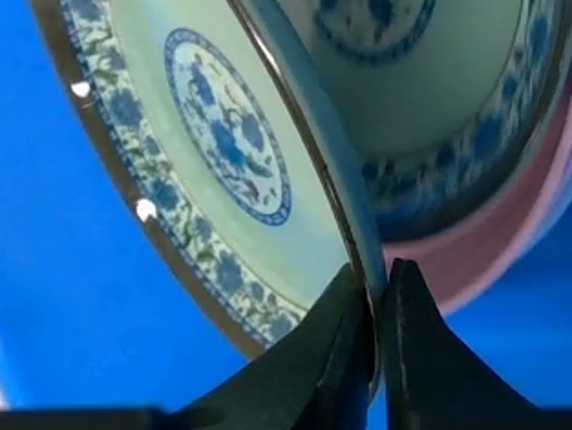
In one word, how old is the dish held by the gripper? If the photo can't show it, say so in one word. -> Unknown
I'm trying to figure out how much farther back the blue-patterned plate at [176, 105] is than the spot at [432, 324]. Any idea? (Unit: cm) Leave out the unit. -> 10.2
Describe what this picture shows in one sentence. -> A dark gripper holds the rim of a pale dish with blue floral decoration, with another similar dish and a pink object behind it against a bright blue background.
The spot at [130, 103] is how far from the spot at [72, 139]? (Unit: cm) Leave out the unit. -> 12.4
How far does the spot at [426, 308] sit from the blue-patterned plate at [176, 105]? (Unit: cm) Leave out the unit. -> 11.6
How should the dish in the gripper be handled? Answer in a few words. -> Gently, with a secure grip.
